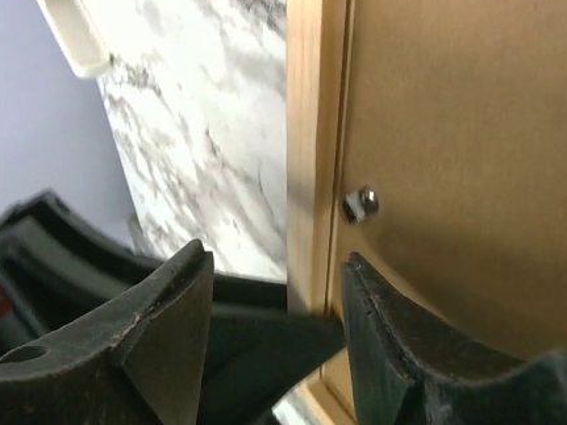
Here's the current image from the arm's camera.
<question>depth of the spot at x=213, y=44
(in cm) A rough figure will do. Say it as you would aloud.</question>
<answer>Twenty-two centimetres</answer>
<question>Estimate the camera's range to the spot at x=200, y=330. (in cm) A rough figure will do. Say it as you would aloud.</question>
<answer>Fourteen centimetres</answer>
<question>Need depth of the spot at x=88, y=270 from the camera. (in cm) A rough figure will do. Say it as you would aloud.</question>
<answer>Sixteen centimetres</answer>
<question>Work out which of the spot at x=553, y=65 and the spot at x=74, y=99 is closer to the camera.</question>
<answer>The spot at x=553, y=65</answer>
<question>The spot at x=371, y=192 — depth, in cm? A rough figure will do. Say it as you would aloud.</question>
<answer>Fifteen centimetres</answer>
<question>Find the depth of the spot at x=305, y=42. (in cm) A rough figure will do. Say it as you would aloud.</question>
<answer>Thirteen centimetres</answer>
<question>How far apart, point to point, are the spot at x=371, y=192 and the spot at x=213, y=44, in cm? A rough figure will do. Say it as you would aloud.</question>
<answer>Twelve centimetres</answer>
